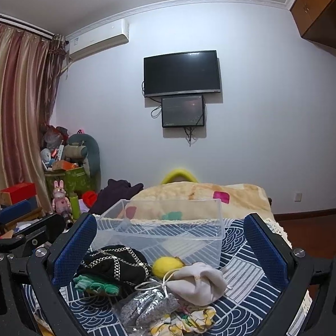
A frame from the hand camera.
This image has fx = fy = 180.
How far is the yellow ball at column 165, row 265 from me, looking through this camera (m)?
0.236

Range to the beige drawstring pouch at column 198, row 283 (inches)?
6.6

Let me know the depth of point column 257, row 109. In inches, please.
55.8

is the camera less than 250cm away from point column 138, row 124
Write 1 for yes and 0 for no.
1

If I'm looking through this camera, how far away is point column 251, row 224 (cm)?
10.1

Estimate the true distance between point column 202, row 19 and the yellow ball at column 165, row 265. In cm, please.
207.4

